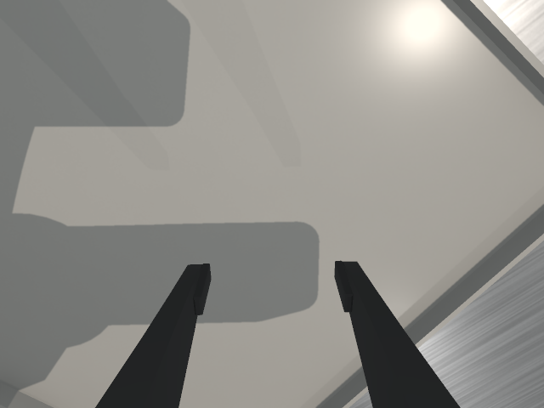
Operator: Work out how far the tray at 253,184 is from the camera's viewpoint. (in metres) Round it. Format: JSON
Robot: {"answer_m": 0.12}
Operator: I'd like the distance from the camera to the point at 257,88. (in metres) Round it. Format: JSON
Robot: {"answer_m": 0.11}
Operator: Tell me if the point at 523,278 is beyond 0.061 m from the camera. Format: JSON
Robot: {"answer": true}
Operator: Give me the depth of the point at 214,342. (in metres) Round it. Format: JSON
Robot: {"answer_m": 0.15}
